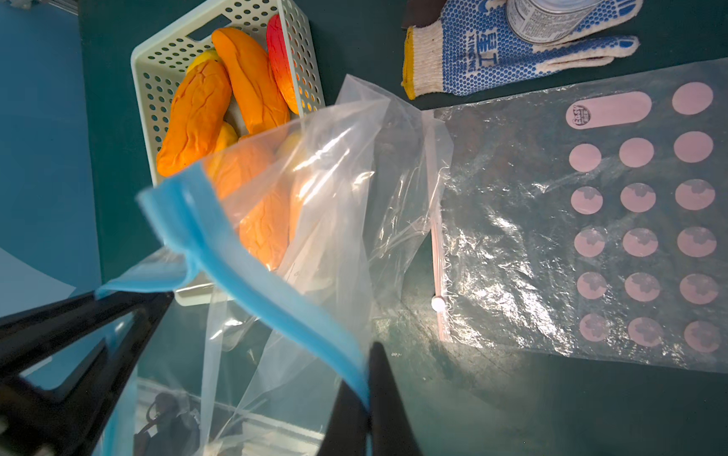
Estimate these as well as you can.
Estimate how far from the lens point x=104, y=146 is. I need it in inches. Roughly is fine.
21
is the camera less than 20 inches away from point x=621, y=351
Yes.
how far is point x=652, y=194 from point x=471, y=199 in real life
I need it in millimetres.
160
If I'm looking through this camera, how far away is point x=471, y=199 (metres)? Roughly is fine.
0.32
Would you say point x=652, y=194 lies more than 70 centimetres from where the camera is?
No.
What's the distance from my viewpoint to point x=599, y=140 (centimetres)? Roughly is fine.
28
